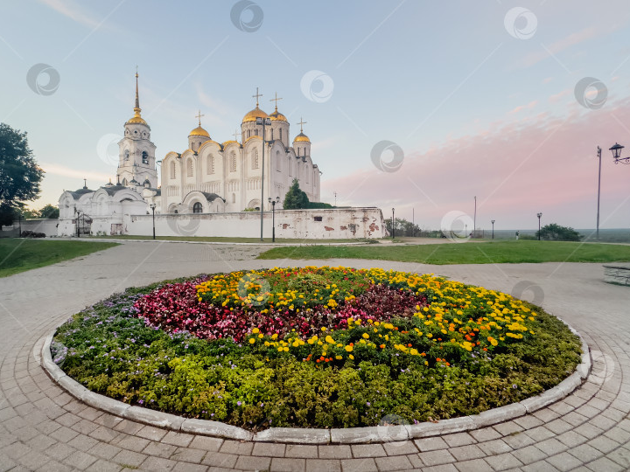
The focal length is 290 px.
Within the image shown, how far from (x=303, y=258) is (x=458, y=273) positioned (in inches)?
308

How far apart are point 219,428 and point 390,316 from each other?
137 inches

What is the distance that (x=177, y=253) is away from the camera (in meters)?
18.3

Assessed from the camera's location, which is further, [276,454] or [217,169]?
[217,169]

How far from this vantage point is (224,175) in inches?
1802

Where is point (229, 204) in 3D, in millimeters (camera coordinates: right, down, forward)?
(-13677, -5072, 45501)

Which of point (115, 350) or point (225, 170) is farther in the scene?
point (225, 170)

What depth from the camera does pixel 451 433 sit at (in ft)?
8.83

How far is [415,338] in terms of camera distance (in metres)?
4.21

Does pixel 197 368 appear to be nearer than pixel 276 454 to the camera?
No

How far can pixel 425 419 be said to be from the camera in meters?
2.74

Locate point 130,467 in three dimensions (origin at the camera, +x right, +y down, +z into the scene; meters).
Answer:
(-1.47, 1.84, 2.24)

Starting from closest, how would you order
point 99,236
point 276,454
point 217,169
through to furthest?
point 276,454 → point 99,236 → point 217,169

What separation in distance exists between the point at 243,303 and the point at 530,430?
14.8 feet

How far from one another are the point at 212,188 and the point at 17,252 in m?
28.3

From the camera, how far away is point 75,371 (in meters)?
3.47

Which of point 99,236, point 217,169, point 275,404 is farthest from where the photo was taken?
point 217,169

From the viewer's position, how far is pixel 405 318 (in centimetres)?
499

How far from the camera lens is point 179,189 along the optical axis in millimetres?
48666

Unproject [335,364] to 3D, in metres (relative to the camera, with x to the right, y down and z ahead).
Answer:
(0.26, 1.66, 3.76)

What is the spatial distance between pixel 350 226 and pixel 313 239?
4435mm

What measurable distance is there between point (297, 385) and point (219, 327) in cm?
214

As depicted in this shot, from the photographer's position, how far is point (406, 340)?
4.20 m
